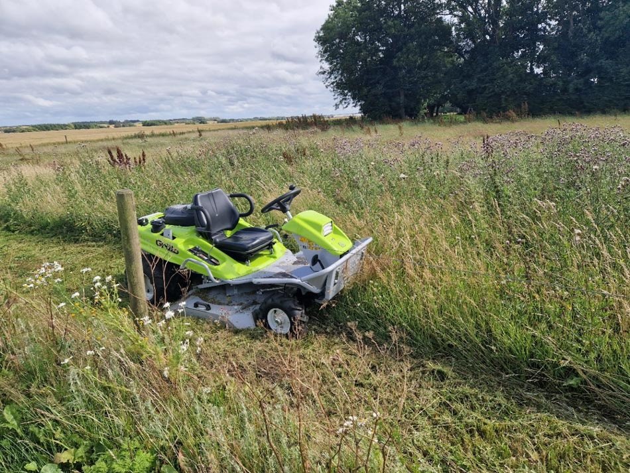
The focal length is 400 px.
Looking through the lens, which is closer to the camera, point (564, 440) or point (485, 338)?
point (564, 440)

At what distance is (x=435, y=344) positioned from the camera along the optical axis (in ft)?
10.6

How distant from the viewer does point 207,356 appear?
2.86 meters

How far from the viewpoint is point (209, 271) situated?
3.70 metres

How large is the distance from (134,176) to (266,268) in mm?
5764

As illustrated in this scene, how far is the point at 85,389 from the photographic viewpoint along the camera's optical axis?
231 centimetres

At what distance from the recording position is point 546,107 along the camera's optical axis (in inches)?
997

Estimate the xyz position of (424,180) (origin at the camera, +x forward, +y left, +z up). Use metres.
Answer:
(5.26, -1.42, 0.73)

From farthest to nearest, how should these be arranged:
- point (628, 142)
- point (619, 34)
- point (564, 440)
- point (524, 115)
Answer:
point (619, 34)
point (524, 115)
point (628, 142)
point (564, 440)

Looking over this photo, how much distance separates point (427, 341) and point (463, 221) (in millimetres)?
1652

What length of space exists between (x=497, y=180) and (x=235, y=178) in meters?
4.55

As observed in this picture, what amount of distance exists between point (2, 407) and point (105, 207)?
5119mm

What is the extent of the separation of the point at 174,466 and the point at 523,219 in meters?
3.57

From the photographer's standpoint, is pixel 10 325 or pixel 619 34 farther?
pixel 619 34

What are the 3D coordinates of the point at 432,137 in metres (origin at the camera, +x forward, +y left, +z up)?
(12.98, -3.78, 3.18)

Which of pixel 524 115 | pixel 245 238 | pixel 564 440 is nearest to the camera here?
pixel 564 440

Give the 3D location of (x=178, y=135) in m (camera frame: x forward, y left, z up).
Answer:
(28.48, 9.67, 7.16)

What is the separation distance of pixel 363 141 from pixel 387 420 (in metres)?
8.31

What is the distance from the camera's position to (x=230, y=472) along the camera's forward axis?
6.18 ft

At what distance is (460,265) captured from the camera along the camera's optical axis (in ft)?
11.5

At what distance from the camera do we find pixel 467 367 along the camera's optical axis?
299 cm

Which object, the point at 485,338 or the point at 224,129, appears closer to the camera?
the point at 485,338

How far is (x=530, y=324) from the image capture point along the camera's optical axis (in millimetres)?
2932
